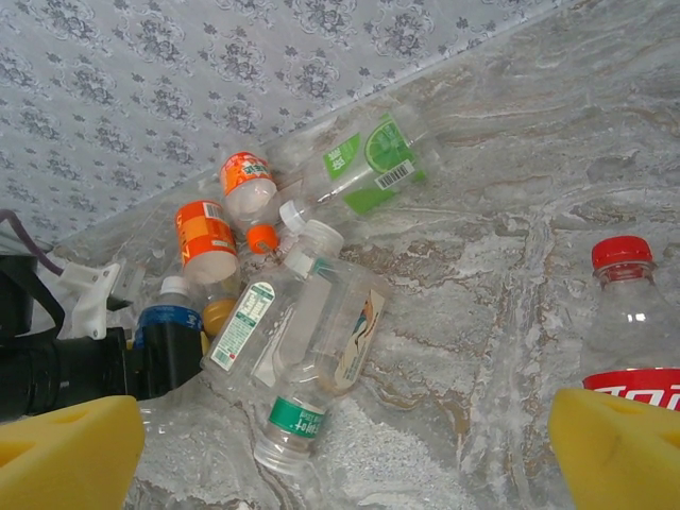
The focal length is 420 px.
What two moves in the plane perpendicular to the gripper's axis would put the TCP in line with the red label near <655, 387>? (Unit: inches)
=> right 5.8 inches and down 2.6 inches
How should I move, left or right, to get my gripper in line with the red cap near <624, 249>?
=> right
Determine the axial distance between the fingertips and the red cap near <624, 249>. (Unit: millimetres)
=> 146 millimetres
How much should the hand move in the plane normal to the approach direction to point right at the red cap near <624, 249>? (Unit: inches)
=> right 6.4 inches and down 1.0 inches
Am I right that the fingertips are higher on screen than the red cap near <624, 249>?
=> no
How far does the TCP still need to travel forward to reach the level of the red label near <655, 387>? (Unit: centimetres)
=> 7.8 centimetres
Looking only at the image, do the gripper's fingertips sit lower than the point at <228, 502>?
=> no
